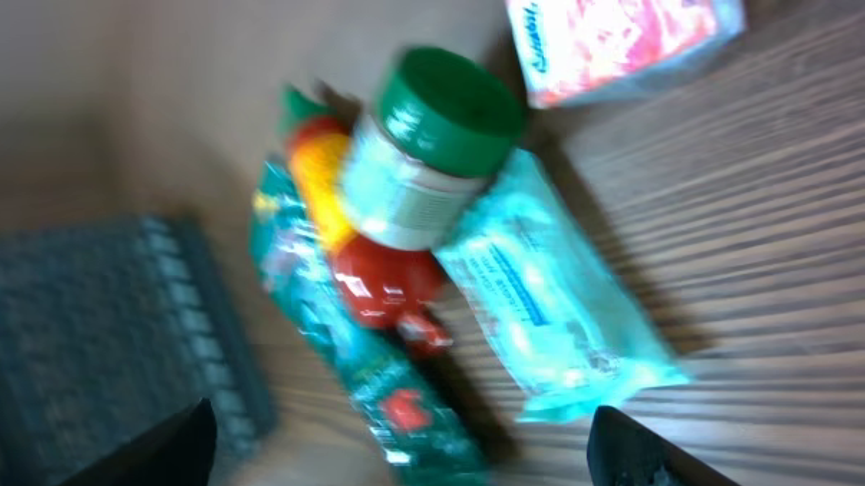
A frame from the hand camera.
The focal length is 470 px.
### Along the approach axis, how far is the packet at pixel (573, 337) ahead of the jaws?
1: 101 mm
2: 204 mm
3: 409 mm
1: 101 mm

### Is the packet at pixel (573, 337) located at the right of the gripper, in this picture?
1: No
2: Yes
2: Yes

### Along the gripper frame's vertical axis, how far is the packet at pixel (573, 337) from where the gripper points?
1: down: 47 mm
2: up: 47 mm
1: down: 47 mm

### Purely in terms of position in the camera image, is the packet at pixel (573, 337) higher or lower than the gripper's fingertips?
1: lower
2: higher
2: higher

